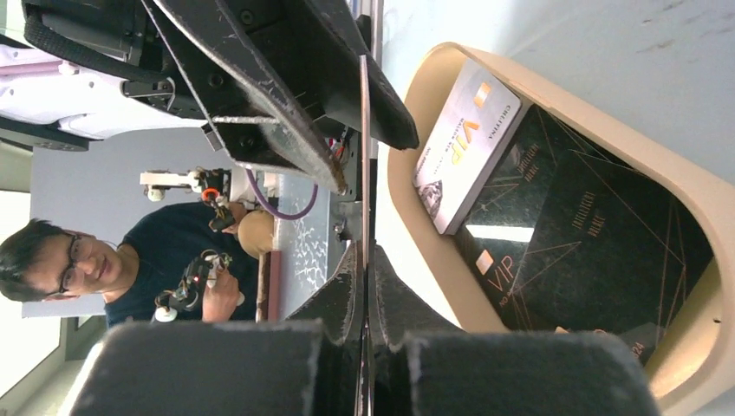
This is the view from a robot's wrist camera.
What is the true 3D distance from the surface at (352, 90) to the surface at (215, 19)? A rough figure will do. Don't use digits.

two inches

Is the surface at (124, 200) less than 43 inches out from the lens? Reply YES or NO.

NO

Compute the depth difference, the surface at (94, 258) minus the surface at (215, 19). A rough figure will do. Don't use digits.

thirty-six inches

